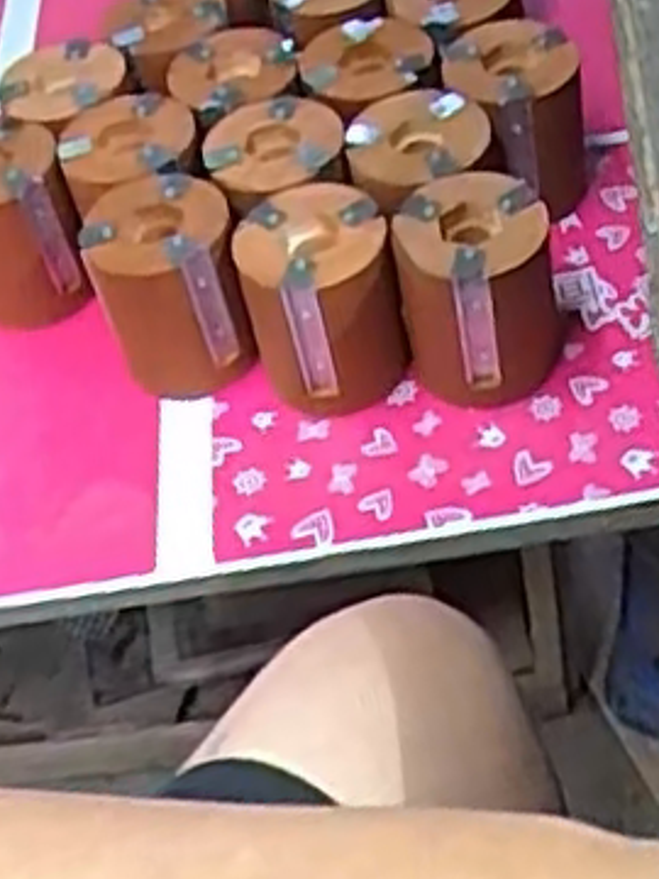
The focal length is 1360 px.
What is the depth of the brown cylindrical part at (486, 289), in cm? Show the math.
Opposite edges: (475, 172), (475, 407)
Actual size ≈ 12.5 cm
Size in the image = 407 − 172 = 235 px
Distance = focal length × actual size ÷ size in the image = 1360 × 12.5 ÷ 235 = 72.3 cm
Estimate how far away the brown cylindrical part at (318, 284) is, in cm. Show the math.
Opposite edges: (295, 188), (357, 411)
Actual size ≈ 12.5 cm
Size in the image = √((357 − 295)² + (411 − 188)²) = 231 px
Distance = focal length × actual size ÷ size in the image = 1360 × 12.5 ÷ 231 = 73.6 cm
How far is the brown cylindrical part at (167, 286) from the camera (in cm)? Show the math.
Opposite edges: (147, 176), (186, 399)
Actual size ≈ 12.5 cm
Size in the image = √((186 − 147)² + (399 − 176)²) = 226 px
Distance = focal length × actual size ÷ size in the image = 1360 × 12.5 ÷ 226 = 75.2 cm
